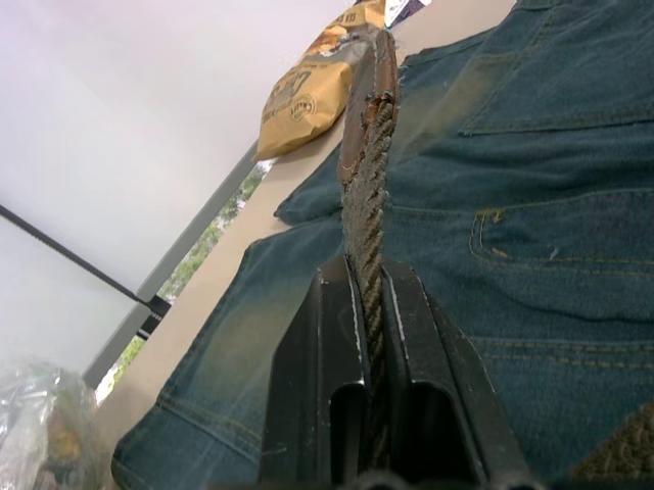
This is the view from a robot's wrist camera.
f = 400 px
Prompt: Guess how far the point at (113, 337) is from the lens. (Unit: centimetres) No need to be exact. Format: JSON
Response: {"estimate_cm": 61}

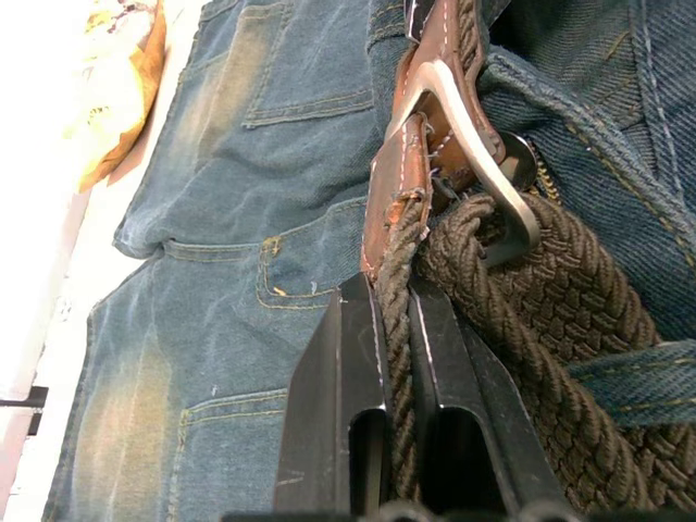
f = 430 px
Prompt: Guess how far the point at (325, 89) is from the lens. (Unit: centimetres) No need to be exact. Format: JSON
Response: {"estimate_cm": 22}

